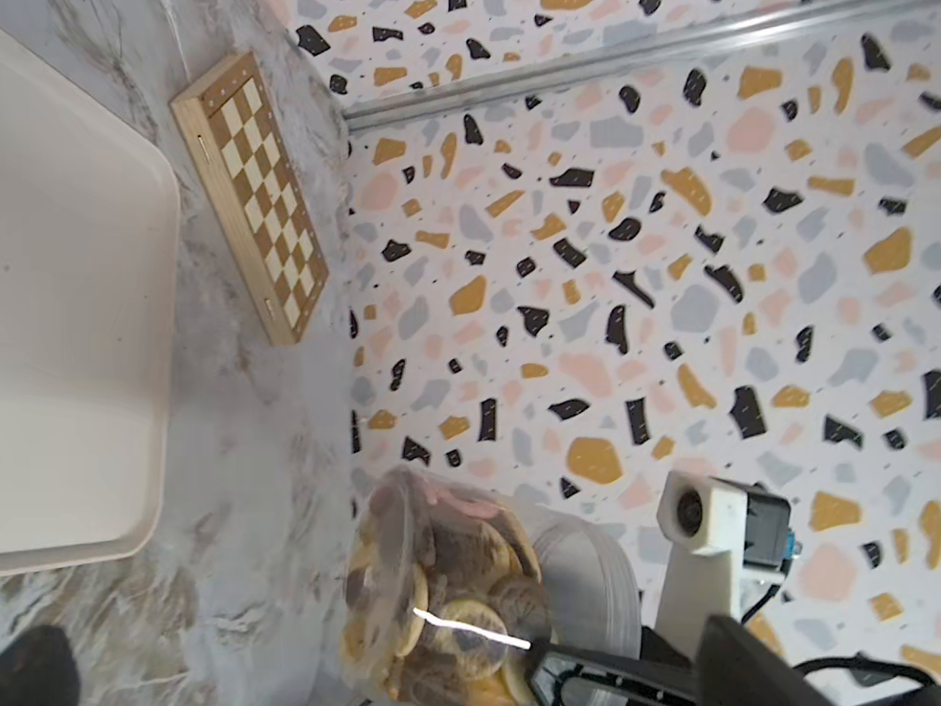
Need depth of the cookies at (x=436, y=602) from the camera. Tell me briefly.
About 23.7 cm.
Determine the left-right offset of the cookies at (x=436, y=602) from the fingertips. Tell me briefly.
Around 1.9 cm to the right.
